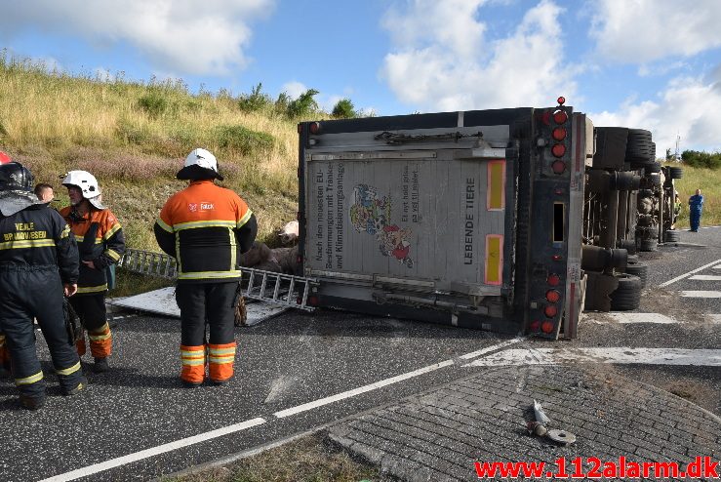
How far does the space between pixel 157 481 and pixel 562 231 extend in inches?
166

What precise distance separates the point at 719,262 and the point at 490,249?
8.26 metres

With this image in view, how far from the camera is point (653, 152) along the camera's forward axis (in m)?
7.71

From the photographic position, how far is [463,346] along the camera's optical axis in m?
5.49

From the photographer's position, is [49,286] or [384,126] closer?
[49,286]

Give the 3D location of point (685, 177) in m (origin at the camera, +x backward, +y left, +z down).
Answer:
(-36.91, -21.89, -4.31)

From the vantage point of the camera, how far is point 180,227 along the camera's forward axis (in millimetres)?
4422

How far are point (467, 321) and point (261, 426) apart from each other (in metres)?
2.88

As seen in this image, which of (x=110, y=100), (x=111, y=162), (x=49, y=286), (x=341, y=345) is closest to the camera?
(x=49, y=286)

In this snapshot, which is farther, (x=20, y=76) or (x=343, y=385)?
(x=20, y=76)

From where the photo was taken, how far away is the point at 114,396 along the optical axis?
425 centimetres

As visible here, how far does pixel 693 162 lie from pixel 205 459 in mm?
48743

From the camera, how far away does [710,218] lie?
24016mm

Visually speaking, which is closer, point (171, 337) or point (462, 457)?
point (462, 457)

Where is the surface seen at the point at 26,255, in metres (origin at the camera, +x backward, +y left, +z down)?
(-4.03, 2.45, 0.10)

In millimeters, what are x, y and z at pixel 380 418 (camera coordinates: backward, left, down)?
(-3686, -131, 1191)

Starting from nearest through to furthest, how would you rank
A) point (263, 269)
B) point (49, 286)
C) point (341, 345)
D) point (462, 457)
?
point (462, 457), point (49, 286), point (341, 345), point (263, 269)

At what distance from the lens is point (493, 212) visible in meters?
5.60

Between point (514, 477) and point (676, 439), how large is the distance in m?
1.22

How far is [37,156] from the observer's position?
1136cm

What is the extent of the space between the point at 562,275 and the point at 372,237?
2.09m

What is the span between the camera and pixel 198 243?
441 centimetres

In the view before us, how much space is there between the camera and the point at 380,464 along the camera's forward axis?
3068 mm
